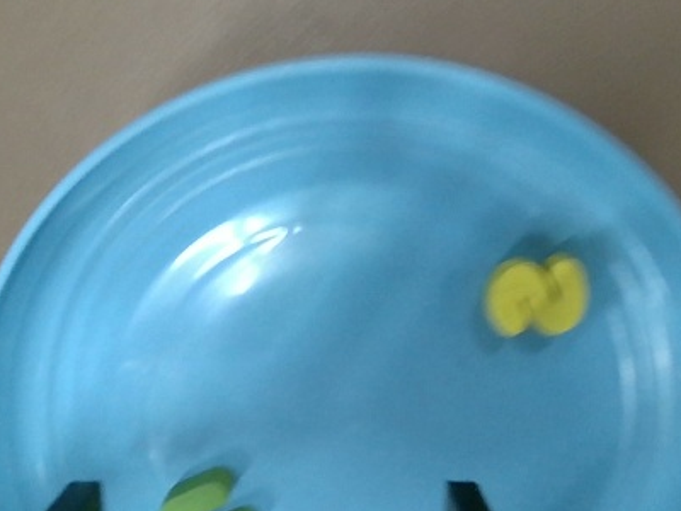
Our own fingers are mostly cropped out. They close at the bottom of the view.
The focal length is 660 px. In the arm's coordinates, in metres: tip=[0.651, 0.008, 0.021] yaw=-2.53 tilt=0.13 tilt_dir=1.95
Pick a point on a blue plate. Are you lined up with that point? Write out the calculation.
Blue plate: pixel (246, 288)
Where the gripper would land: (282, 455)
Error right in the picture: about -0.009 m
Error up in the picture: about 0.049 m
Picture right, in the arm's axes = (cos(yaw), sin(yaw)) = (cos(-2.53), sin(-2.53)) = (-0.819, -0.574)
Picture up, in the arm's axes = (-sin(yaw), cos(yaw)) = (0.574, -0.819)
Move = error right * picture right + error up * picture up = -0.009 * (-0.819, -0.574) + 0.049 * (0.574, -0.819) = (0.035, -0.035) m
New position = tip + move = (0.651, 0.008) + (0.035, -0.035) = (0.686, -0.027) m
Distance to move = sqrt(0.035^2 + (-0.035)^2) = 0.049 m
Lined up (within 0.02 m)? 0.049 >= 0.02, so no
